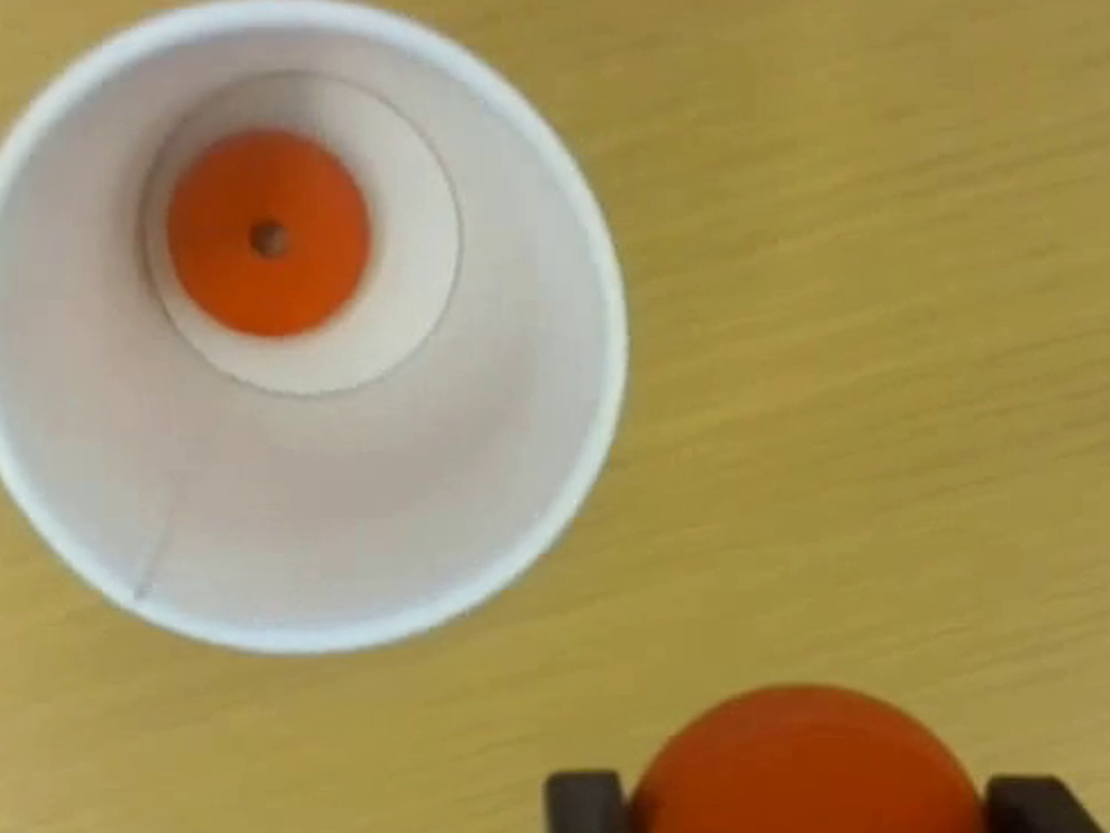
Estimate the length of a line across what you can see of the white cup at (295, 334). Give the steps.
True span: about 8.8 cm
Edges: (140, 23), (439, 622)
Span in the image = sqrt((439 - 140)^2 + (622 - 23)^2) = 669 px
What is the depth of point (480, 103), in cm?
21.9
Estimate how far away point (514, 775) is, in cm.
37.4
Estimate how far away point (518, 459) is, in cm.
25.4
